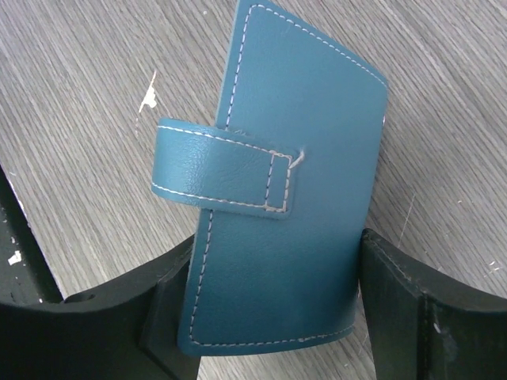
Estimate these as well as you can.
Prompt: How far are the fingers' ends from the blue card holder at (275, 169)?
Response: Approx. 5.4 centimetres

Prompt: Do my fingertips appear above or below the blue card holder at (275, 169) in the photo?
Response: Below

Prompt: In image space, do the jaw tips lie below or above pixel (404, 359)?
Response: Above

